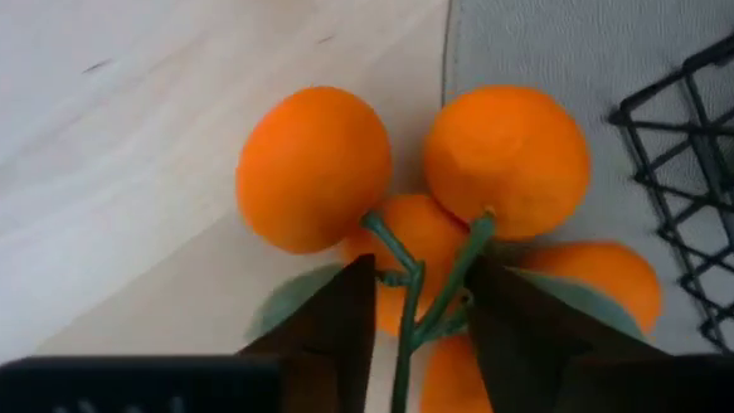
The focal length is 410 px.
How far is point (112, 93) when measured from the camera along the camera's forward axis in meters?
0.12

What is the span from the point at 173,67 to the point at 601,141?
151mm

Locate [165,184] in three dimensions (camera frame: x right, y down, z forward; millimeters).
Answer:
(-63, -7, 128)

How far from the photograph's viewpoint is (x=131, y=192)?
0.13m

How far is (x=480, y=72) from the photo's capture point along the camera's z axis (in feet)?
0.46

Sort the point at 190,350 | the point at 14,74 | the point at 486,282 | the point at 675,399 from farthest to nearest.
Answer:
the point at 190,350 → the point at 14,74 → the point at 486,282 → the point at 675,399

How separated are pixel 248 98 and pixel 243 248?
4.8 cm

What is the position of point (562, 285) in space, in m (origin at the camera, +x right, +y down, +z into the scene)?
(0.047, 0.019, 0.096)

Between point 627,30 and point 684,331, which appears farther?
point 684,331

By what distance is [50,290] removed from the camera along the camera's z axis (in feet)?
0.42

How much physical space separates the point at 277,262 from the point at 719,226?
179 mm

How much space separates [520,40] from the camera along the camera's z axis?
0.14 meters

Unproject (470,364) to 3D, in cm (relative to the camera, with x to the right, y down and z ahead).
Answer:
(2.9, 4.5, 11.5)

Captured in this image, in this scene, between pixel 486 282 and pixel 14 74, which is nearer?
pixel 486 282

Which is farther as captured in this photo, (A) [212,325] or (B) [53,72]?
(A) [212,325]

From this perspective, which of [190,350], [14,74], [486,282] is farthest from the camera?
[190,350]

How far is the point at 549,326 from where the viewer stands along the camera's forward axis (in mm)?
65

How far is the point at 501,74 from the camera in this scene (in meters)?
0.14

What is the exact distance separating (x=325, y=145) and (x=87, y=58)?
0.08 meters

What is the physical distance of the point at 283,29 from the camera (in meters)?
0.13

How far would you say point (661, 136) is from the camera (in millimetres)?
154

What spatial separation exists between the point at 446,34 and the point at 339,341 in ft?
0.36

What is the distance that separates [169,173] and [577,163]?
11.7 cm
